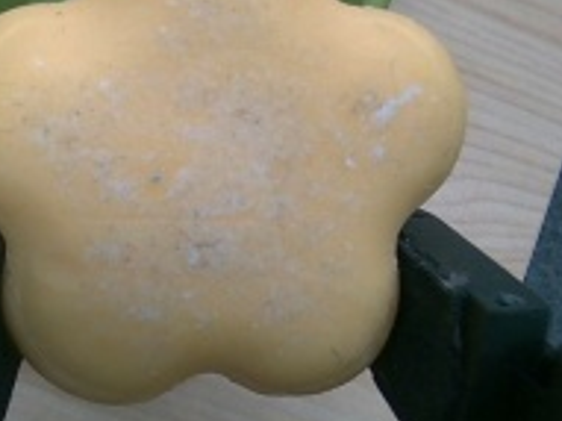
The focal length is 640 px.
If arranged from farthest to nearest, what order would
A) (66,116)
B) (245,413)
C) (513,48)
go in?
(513,48) → (245,413) → (66,116)

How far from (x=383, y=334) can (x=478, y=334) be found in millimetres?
14

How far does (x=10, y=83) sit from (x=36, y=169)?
0.033 ft

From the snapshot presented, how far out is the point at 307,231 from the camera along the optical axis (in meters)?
0.08

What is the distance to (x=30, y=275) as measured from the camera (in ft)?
0.24

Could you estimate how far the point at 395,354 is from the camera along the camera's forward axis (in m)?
0.09

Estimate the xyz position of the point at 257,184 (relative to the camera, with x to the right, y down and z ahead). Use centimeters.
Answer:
(-0.3, -0.3, 7.7)

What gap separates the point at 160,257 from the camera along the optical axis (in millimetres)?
74

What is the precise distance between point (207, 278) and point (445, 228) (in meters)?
0.04

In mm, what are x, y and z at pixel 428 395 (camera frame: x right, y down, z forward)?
(18, 23, 83)

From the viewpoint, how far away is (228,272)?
7.6 cm

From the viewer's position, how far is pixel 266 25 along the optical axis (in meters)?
0.08

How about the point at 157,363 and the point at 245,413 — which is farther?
the point at 245,413

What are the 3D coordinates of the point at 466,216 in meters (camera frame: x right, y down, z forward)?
(0.054, 0.002, 0.207)

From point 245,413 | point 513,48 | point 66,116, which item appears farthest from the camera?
point 513,48

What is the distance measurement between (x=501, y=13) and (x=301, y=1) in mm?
160

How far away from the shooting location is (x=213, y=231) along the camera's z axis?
2.96 inches

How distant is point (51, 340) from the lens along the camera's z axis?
7.4cm

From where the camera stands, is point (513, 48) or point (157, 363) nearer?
point (157, 363)

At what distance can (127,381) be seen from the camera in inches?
2.97

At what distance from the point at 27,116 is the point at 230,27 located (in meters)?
0.03

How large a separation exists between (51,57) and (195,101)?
17mm

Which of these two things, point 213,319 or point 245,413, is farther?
point 245,413
